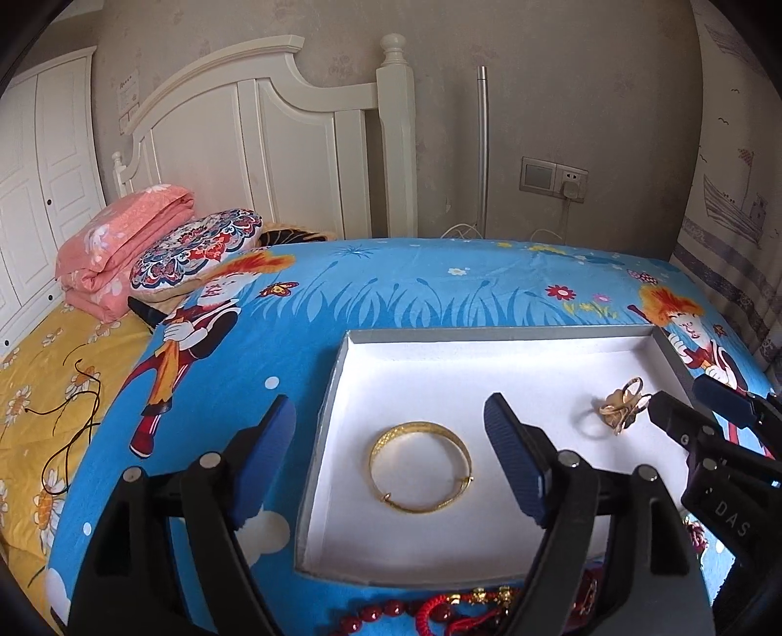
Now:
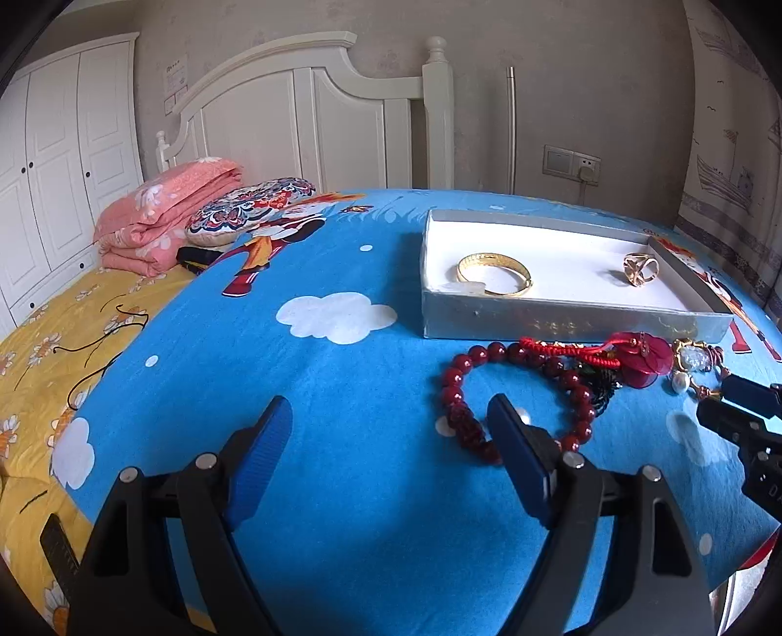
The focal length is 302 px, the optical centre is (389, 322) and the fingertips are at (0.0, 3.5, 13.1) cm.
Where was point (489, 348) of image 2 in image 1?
[383, 609]
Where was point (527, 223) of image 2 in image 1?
[480, 337]
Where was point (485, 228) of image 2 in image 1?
[422, 350]
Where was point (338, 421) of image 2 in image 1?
out of view
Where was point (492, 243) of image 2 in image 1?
[429, 384]
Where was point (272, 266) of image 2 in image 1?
[174, 406]
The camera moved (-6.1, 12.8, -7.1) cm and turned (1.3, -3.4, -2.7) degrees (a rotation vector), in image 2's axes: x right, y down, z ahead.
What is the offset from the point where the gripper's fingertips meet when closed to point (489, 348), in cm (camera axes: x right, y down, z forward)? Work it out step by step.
Match in image 1: (383, 609)
Lens distortion: too large to triangulate
Estimated depth ≈ 16.5 cm
Right of the camera ≈ 5.7 cm
Down from the camera ≈ 1.5 cm
From the fingertips = (right, down, depth) − fingertips = (5.7, 1.5, 16.5) − (0.0, 3.5, 13.1) = (5.7, -2.0, 3.4) cm
Between the fingers? no
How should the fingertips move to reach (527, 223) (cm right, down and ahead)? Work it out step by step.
Match in image 1: (480, 337)
Lens distortion: too large to triangulate
Estimated depth ≈ 29.1 cm
Right of the camera ≈ 14.9 cm
Down from the camera ≈ -10.7 cm
From the fingertips = (right, down, depth) − fingertips = (14.9, -10.7, 29.1) − (0.0, 3.5, 13.1) = (14.9, -14.2, 16.0) cm
Between the fingers? no
